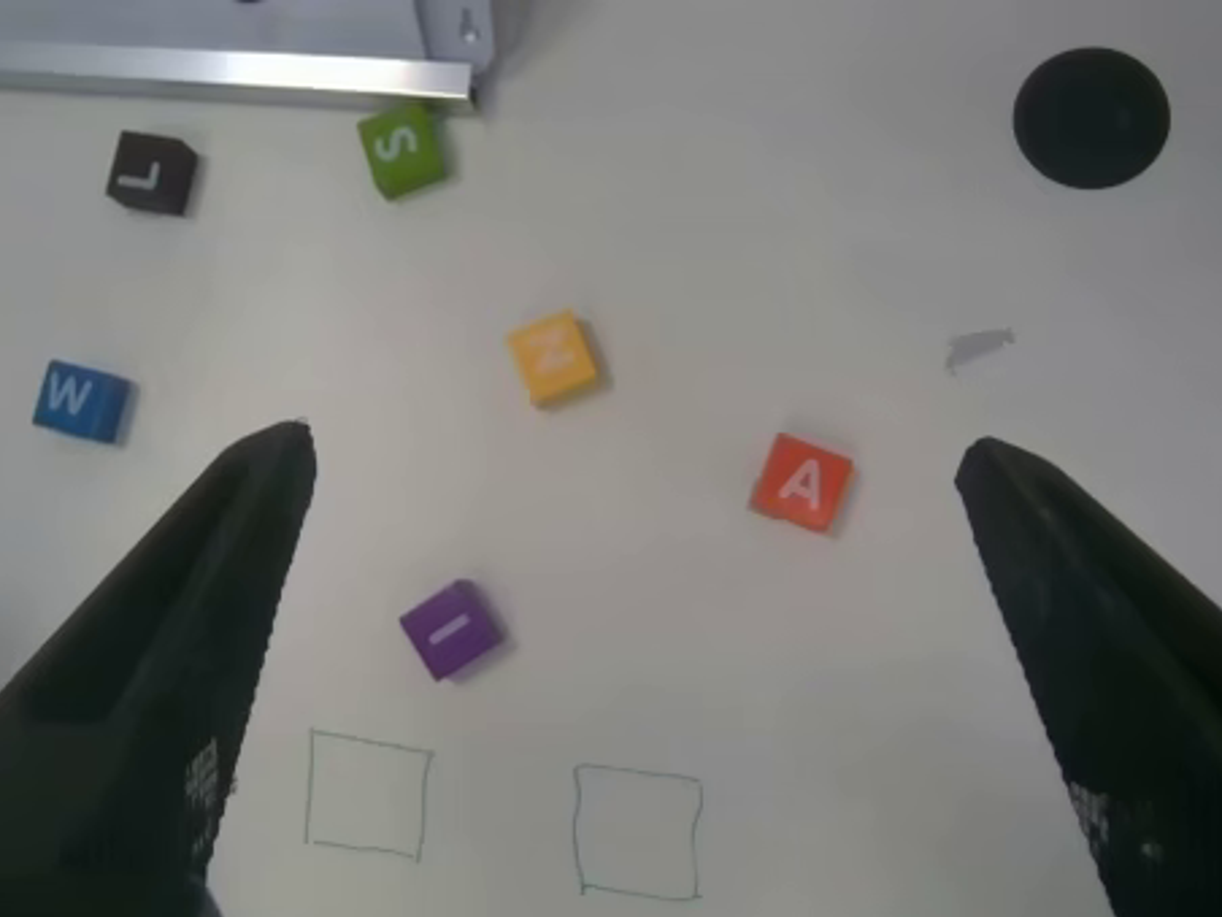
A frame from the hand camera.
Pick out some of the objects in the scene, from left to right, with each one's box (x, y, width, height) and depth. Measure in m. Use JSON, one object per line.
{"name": "blue letter cube", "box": [32, 360, 98, 84], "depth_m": 0.371}
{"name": "black letter cube", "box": [105, 133, 92, 83], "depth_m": 0.376}
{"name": "green letter cube", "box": [360, 105, 86, 95], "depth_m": 0.363}
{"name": "purple letter cube", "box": [400, 579, 103, 103], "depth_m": 0.344}
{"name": "yellow letter cube", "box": [508, 311, 89, 95], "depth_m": 0.349}
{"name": "black round disc", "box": [1014, 49, 157, 140], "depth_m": 0.349}

